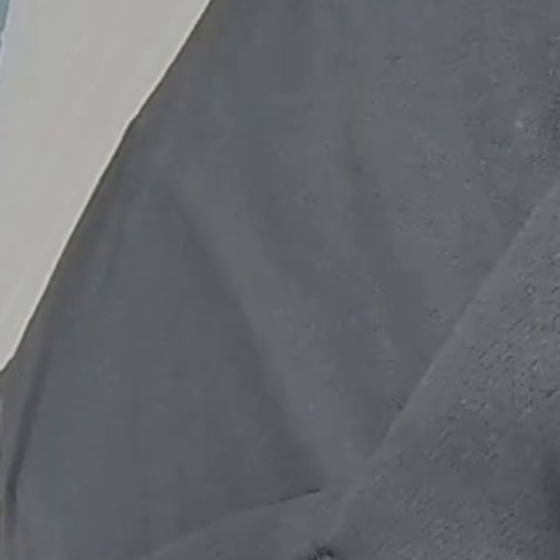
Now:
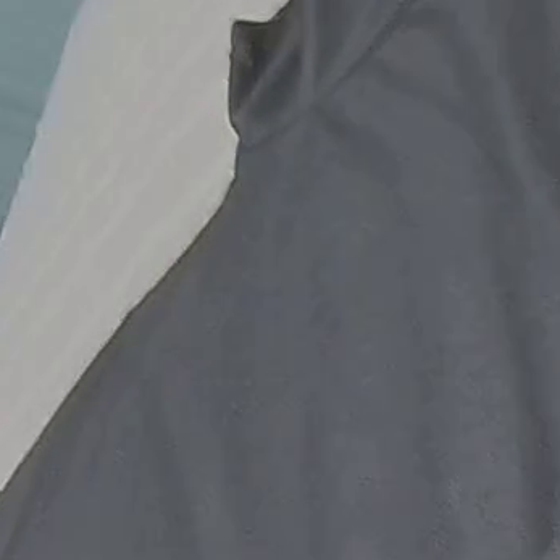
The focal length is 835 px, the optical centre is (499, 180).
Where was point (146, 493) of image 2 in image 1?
[171, 279]
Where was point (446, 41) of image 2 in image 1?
out of view
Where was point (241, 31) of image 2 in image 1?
out of view
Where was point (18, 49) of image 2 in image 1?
out of view
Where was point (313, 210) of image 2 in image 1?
out of view
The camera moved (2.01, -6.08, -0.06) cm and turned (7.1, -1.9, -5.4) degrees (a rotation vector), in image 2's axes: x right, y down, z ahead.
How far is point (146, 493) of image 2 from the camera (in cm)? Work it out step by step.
Same point in image 1: (171, 279)
Lens distortion: too large to triangulate
Depth ≈ 31.2 cm
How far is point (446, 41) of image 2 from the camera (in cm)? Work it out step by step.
Same point in image 1: out of view, so can't triangulate
Depth ≈ 26.6 cm
